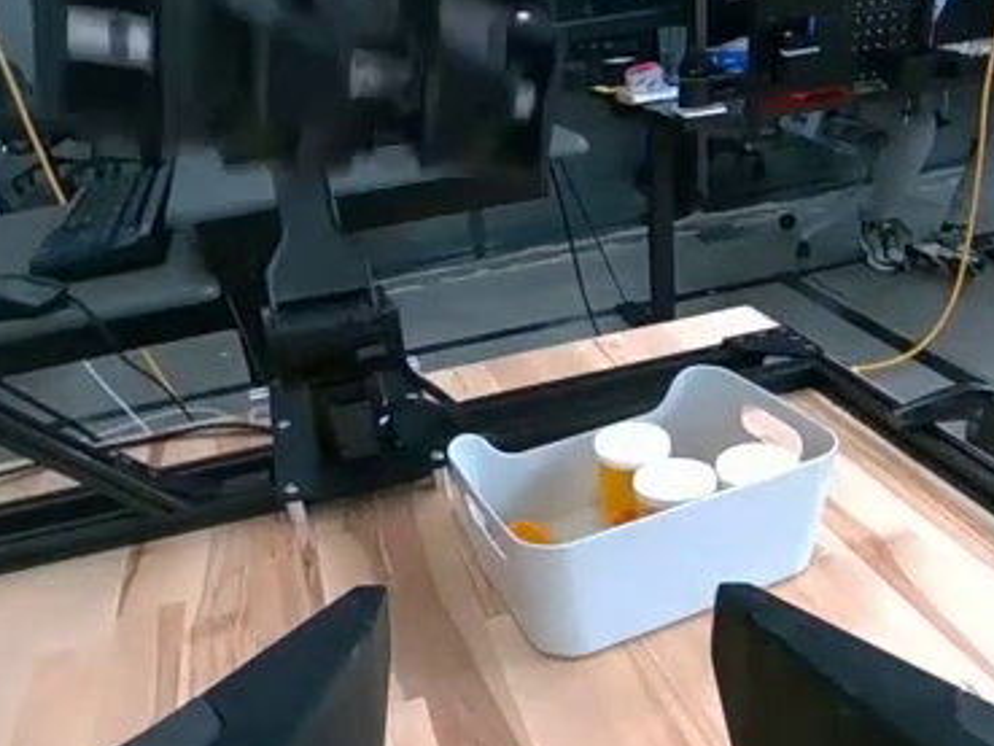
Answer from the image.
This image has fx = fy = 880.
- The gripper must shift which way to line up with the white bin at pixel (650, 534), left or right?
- Right, that's it.
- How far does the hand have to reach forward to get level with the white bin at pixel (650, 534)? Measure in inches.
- Estimated 11.7 in.
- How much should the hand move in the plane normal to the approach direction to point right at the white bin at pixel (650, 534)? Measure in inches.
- Move the gripper 2.8 in right and 5.0 in down.
